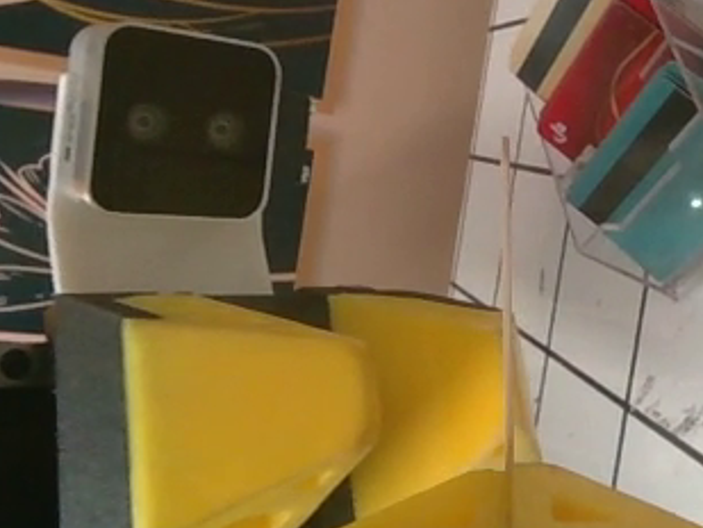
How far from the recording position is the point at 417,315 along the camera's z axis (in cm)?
17.1

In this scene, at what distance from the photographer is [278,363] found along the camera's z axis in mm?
135

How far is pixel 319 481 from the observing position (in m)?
0.134

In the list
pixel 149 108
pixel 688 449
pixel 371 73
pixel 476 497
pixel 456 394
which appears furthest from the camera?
pixel 371 73

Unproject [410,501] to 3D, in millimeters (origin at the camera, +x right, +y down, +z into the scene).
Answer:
(6, 22, 85)

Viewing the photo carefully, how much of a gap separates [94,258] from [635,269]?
274 millimetres

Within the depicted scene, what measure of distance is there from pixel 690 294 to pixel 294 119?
0.215 metres

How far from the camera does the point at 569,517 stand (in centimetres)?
7.9

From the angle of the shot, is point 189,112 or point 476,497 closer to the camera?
point 476,497

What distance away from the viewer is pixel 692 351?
0.358m

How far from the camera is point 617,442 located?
1.363 ft

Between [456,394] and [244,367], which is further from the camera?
[456,394]

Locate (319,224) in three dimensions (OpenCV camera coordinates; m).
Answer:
(-0.025, -0.034, 0.762)

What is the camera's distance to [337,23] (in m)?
0.736

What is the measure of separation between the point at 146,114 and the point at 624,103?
0.205m

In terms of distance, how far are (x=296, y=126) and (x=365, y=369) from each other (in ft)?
0.338

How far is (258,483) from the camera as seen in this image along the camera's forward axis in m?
0.132
